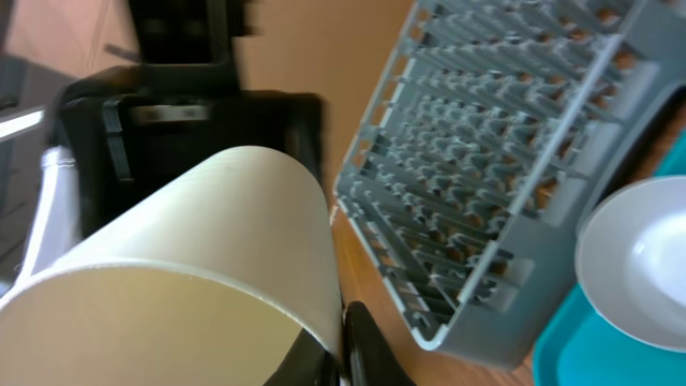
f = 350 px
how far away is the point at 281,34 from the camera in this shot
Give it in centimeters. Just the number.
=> 81.3
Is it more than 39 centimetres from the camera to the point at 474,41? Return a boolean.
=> true
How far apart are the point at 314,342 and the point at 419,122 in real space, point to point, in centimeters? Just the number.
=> 63.1
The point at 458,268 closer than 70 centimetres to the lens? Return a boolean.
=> true
